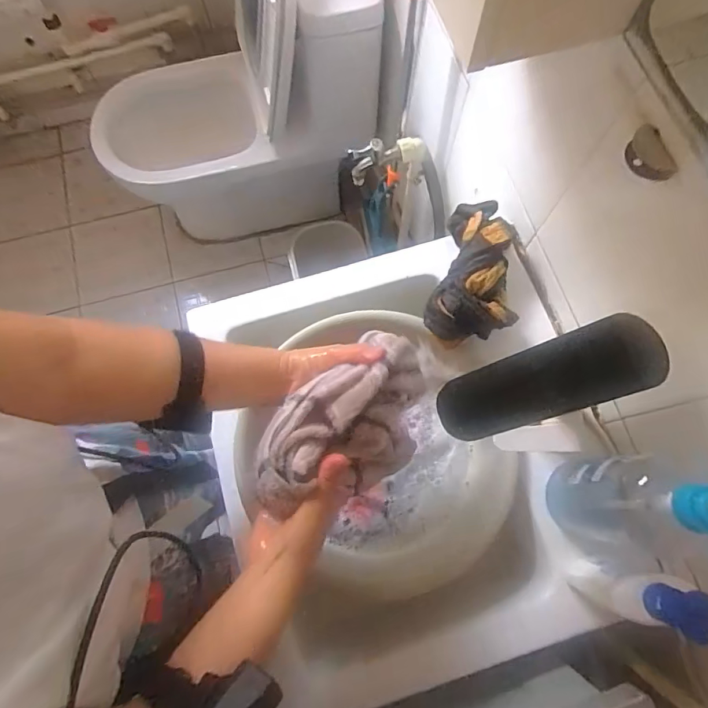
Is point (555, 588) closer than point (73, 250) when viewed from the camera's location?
Yes

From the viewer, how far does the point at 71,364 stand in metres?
0.336

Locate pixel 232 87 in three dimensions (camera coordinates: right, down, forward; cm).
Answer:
(-33.0, -72.6, 122.8)

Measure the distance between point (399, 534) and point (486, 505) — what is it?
0.120 metres

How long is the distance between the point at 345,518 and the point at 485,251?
39.0 cm

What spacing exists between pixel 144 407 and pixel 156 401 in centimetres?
1.1

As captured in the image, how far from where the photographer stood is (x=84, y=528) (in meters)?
0.302

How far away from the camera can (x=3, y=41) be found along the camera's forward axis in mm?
1262

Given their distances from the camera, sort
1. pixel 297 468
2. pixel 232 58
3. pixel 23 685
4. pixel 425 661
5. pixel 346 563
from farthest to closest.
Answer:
pixel 232 58, pixel 346 563, pixel 425 661, pixel 297 468, pixel 23 685

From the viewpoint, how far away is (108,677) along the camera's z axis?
0.960 feet

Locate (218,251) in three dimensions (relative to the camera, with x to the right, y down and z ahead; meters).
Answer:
(-0.461, -0.350, 1.538)

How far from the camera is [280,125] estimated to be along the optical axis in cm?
104.1

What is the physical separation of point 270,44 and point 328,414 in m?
0.846

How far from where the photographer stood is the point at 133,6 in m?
1.287

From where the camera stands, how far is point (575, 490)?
1.734 feet

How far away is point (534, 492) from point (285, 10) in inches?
36.40

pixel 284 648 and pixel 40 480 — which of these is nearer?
pixel 40 480

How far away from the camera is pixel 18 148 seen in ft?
5.047

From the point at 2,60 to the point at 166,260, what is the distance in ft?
2.293

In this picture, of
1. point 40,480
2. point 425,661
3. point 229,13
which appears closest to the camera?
point 40,480

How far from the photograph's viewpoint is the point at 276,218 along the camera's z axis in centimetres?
151.7

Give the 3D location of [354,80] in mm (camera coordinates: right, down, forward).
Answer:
(2, -585, 964)

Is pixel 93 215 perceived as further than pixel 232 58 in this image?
Yes
